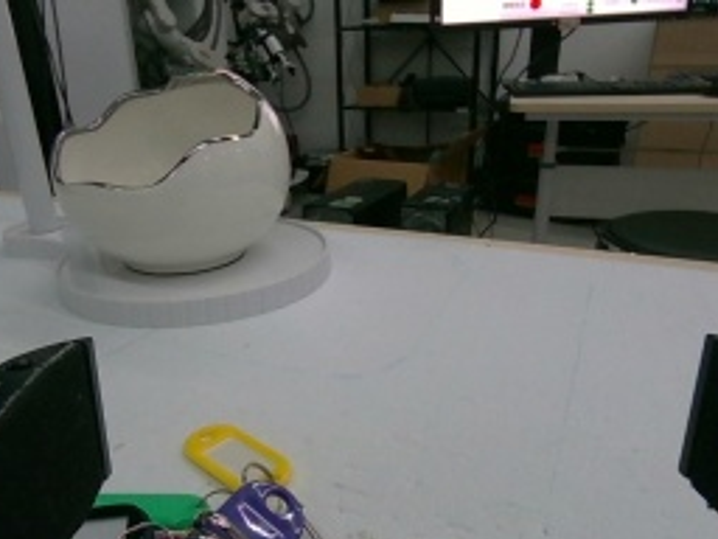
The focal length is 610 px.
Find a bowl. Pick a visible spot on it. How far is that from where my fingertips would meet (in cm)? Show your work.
Where the fingertips would meet: at (375, 383), depth ~ 11.2 cm
Bowl: at (172, 172), depth ~ 29.7 cm
Ahead = object depth - fingertip depth = 29.7 - 11.2 = 18.5 cm
Right of the fingertips ~ -8.4 cm
Down from the fingertips ~ -8.9 cm
Straight-line distance = sqrt(ahead**2 + right**2 + down**2) = sqrt(18.5**2 + (-8.4)**2 + (-8.9)**2) = 22.2 cm
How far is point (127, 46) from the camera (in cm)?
229.1
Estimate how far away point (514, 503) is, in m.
0.191
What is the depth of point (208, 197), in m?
0.311
